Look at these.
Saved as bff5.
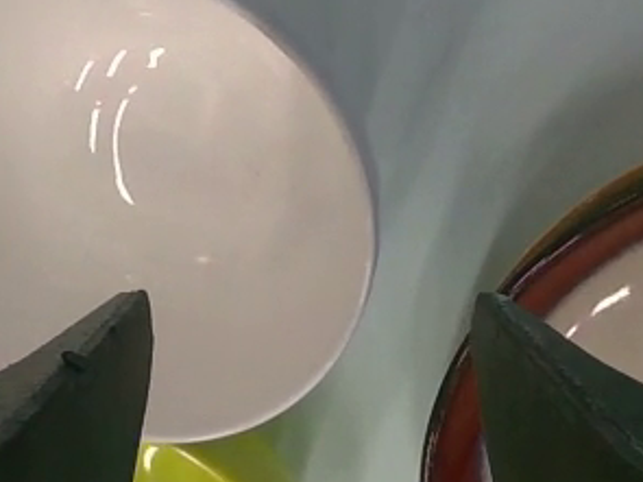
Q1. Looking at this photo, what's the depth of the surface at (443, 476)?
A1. 0.232 metres

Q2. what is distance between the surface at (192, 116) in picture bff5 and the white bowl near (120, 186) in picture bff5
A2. 0.032 metres

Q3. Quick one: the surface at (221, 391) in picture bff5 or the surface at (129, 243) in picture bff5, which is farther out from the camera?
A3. The surface at (129, 243) in picture bff5

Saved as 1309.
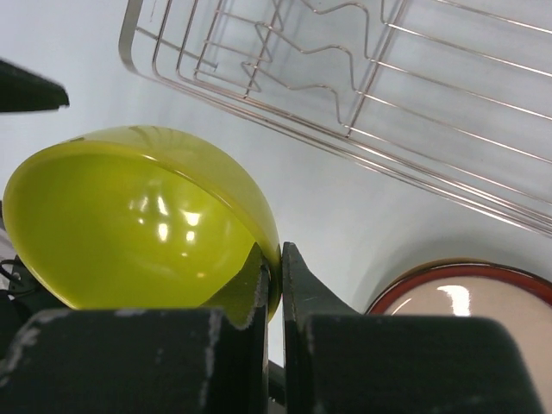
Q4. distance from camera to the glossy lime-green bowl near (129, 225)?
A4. 0.173 metres

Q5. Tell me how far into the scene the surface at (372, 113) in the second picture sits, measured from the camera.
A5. 0.321 metres

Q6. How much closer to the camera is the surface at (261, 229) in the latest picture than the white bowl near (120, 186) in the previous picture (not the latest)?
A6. 0.142 metres

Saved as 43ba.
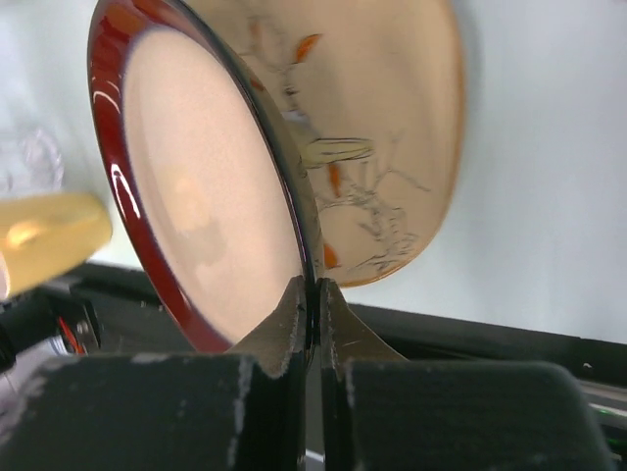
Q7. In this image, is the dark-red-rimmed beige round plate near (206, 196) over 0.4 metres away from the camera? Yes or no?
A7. No

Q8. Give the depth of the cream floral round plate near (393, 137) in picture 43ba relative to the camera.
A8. 0.212 metres

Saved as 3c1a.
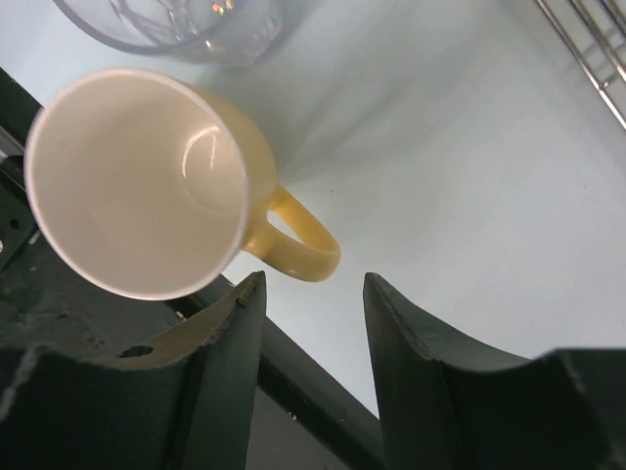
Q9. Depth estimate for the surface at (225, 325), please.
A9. 0.092 metres

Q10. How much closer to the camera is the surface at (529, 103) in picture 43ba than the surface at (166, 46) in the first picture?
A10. 0.055 metres

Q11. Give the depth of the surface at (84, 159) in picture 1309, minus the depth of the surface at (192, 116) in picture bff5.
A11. -0.104 metres

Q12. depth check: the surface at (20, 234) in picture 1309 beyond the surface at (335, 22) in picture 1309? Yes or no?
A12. No

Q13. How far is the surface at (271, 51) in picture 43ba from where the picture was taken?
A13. 0.230 metres

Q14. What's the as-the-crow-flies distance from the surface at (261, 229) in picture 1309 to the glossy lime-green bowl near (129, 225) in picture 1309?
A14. 0.093 metres

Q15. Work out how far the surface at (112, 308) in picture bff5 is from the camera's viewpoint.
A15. 0.132 metres

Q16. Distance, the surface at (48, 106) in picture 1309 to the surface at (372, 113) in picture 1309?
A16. 0.265 metres

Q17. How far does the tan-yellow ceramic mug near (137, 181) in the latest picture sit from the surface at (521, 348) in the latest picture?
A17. 0.248 metres

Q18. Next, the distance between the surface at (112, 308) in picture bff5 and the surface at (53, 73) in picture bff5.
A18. 0.118 metres

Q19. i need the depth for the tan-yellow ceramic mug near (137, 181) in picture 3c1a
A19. 0.187 metres

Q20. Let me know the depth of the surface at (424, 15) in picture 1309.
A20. 0.299 metres

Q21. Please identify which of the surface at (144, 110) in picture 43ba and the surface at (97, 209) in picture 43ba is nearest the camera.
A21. The surface at (144, 110) in picture 43ba

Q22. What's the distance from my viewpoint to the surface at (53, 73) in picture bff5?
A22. 0.228 metres

